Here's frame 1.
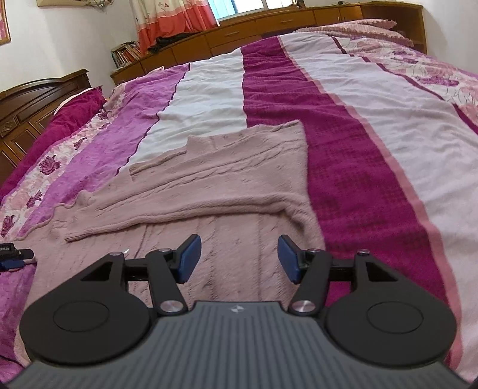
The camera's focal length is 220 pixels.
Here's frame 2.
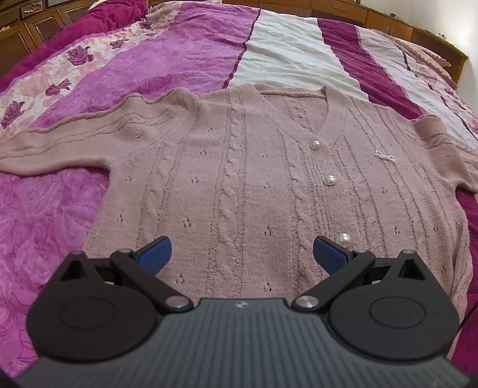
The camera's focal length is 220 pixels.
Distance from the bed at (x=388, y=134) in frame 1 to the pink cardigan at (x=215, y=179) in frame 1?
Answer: 24.5 cm
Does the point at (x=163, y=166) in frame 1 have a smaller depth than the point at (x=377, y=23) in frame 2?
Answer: Yes
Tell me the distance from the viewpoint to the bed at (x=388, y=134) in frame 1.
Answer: 24.6 cm
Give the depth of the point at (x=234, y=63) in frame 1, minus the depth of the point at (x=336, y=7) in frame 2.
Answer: -75.5 cm
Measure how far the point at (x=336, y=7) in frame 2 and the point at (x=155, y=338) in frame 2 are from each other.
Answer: 261.9 cm
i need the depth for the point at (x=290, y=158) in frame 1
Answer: 25.8 cm
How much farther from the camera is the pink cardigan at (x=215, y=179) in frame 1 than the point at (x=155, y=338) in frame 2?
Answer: 25.0 cm
